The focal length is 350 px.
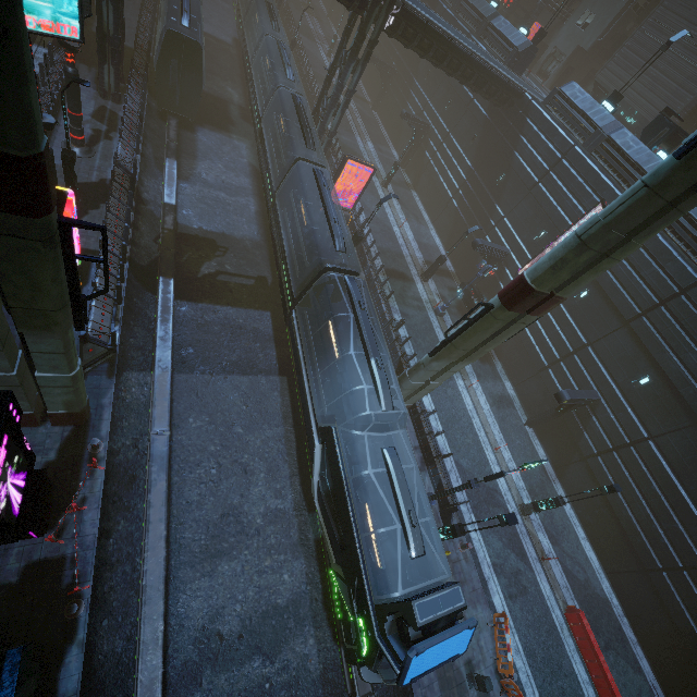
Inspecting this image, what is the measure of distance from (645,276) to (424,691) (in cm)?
2255

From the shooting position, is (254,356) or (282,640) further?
(254,356)

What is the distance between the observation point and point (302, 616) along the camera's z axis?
43.1ft

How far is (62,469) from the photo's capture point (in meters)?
11.3

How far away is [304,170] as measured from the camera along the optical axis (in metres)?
19.8

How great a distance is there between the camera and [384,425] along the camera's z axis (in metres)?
14.4

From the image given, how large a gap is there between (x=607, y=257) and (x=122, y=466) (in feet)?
57.5

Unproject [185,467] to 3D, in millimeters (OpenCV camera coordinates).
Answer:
(-6511, 4769, 13938)

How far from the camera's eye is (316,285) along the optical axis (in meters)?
16.5

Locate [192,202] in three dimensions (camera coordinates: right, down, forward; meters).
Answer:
(-9.89, -9.27, 22.05)

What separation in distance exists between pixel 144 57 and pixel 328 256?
22762mm

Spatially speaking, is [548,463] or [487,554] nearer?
[487,554]

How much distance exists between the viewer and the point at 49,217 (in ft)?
19.2

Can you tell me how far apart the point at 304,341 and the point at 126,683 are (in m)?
12.5

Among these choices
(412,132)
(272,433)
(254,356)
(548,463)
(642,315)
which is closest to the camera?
(272,433)

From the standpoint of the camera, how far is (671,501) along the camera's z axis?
17859 millimetres

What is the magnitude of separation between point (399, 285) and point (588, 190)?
1332 cm

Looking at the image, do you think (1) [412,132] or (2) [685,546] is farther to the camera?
(1) [412,132]

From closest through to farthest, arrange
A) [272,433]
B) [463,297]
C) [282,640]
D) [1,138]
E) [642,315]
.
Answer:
[1,138], [282,640], [272,433], [642,315], [463,297]

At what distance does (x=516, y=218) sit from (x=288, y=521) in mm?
26097

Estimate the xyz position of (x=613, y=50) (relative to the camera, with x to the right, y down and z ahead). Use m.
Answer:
(26.11, -29.33, 34.31)

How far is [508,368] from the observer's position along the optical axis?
26.5 meters

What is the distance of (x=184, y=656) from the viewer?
437 inches
